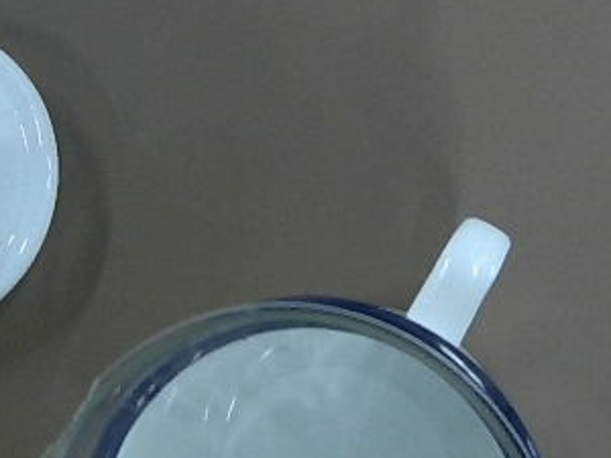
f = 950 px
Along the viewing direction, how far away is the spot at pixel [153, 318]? The spot at pixel [153, 318] has a depth from the camera of 0.350 m.
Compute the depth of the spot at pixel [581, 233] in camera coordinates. The depth of the spot at pixel [581, 233] is 0.325 m.
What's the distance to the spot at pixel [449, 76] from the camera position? The distance between the lens and the spot at pixel [449, 76] is 0.336 m.
